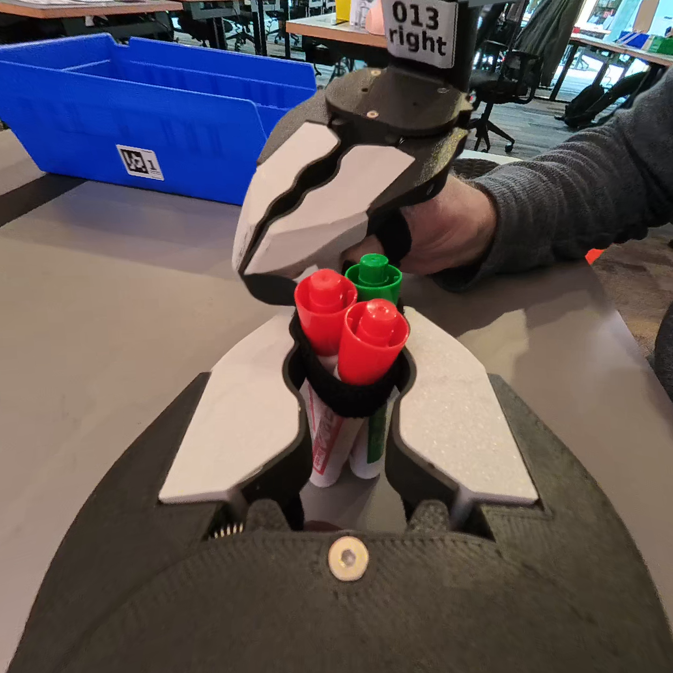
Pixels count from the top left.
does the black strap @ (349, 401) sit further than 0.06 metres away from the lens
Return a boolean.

true

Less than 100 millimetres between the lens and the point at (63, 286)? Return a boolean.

false

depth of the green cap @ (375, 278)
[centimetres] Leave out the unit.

10.3

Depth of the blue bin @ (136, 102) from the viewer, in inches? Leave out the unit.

11.6

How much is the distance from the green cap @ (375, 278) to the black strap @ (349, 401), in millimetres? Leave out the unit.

42

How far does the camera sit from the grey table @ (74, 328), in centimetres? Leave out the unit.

23.1

